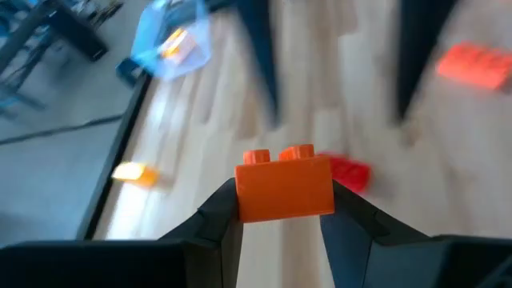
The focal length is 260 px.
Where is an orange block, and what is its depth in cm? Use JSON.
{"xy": [283, 186], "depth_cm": 8.6}
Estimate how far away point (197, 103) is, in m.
0.484
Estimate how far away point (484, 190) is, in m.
0.249
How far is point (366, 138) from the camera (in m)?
0.322
